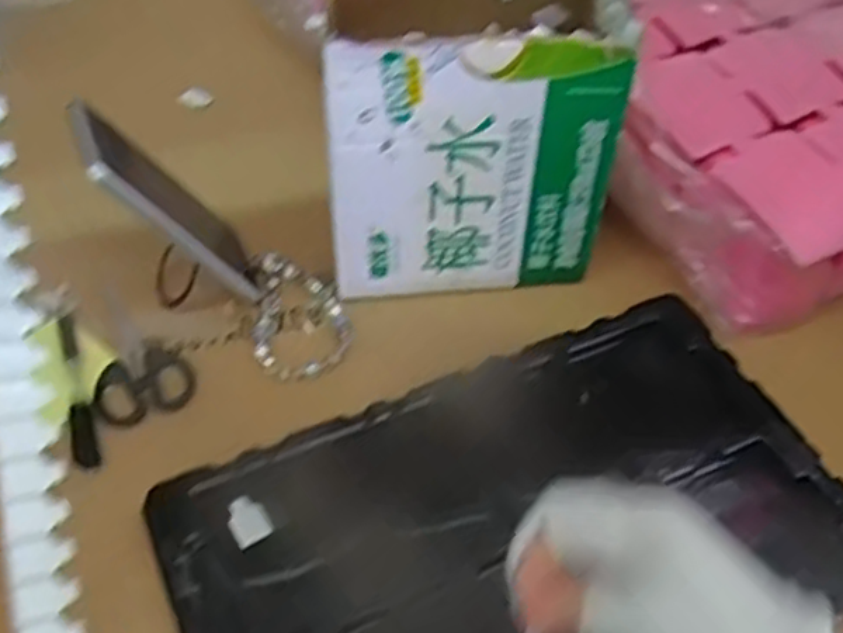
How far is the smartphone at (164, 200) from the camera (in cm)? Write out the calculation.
Opposite edges: (73, 134), (261, 293)
Actual size parallel to the image plane ≈ 16.0 cm
Size in the image = √((261 - 73)² + (293 - 134)²) = 246 px
Focal length ≈ 890 px
Depth = focal length · actual size / size in the image = 890 · 16.0 / 246 = 57.9 cm
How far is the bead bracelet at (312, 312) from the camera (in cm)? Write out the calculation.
Opposite edges: (283, 256), (283, 381)
Actual size parallel to the image plane ≈ 8.6 cm
Size in the image = 381 - 256 = 125 px
Depth = focal length · actual size / size in the image = 890 · 8.6 / 125 = 61.2 cm
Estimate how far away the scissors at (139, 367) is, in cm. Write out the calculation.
Opposite edges: (112, 290), (113, 426)
Actual size parallel to the image plane ≈ 9.2 cm
Size in the image = √((113 - 112)² + (426 - 290)²) = 136 px
Depth = focal length · actual size / size in the image = 890 · 9.2 / 136 = 60.2 cm
